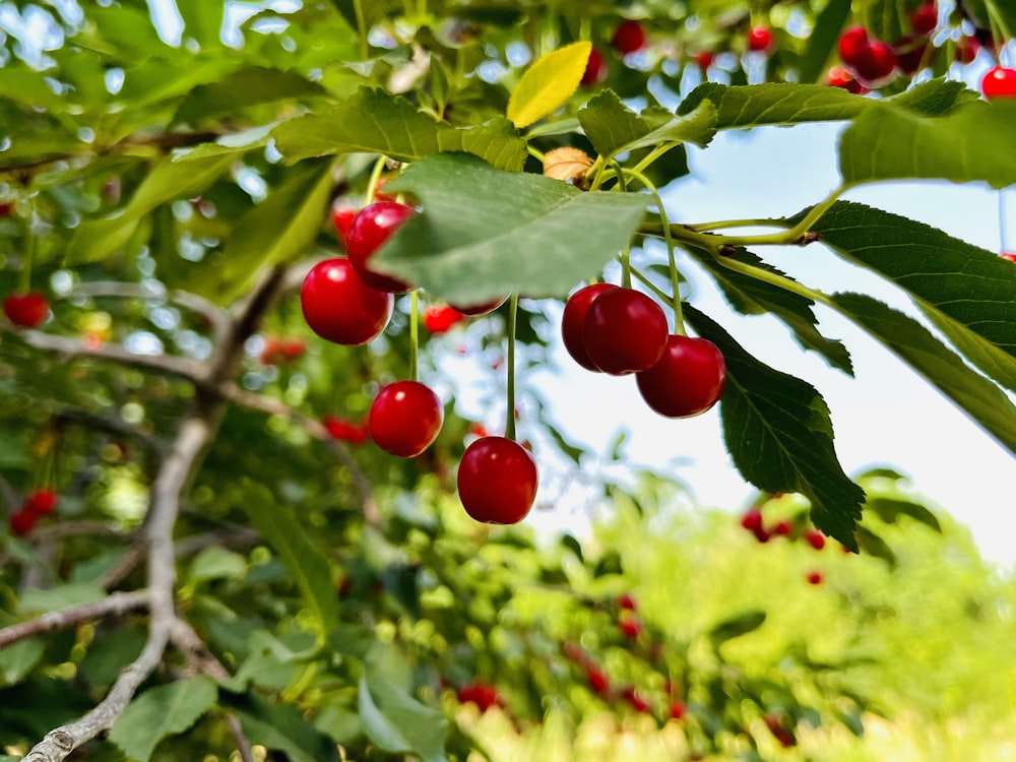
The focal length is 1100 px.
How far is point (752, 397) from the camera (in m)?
0.267
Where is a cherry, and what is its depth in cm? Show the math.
Location: (343, 304)
Edges: (305, 277), (382, 330)
Span in pixels = sqrt((382 - 305)^2 + (330 - 277)^2) = 93 px
Physical span ≈ 2.1 cm
Depth = focal length * physical span / span in pixels = 1100 * 2.1 / 93 = 24.8 cm
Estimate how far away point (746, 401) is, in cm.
26.9
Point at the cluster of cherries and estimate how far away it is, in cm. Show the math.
Location: (409, 402)
Edges: (333, 216), (504, 521)
Span in pixels = sqrt((504 - 333)^2 + (521 - 216)^2) = 350 px
Physical span ≈ 8.0 cm
Depth = focal length * physical span / span in pixels = 1100 * 8.0 / 350 = 25.1 cm
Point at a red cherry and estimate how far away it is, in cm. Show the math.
Location: (373, 240)
Edges: (373, 288), (378, 201)
Span in pixels = sqrt((378 - 373)^2 + (288 - 201)^2) = 87 px
Physical span ≈ 1.7 cm
Depth = focal length * physical span / span in pixels = 1100 * 1.7 / 87 = 21.5 cm
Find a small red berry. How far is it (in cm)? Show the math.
Location: (497, 481)
Edges: (490, 437), (505, 523)
Span in pixels = sqrt((505 - 490)^2 + (523 - 437)^2) = 87 px
Physical span ≈ 2.0 cm
Depth = focal length * physical span / span in pixels = 1100 * 2.0 / 87 = 25.3 cm
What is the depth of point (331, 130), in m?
0.224
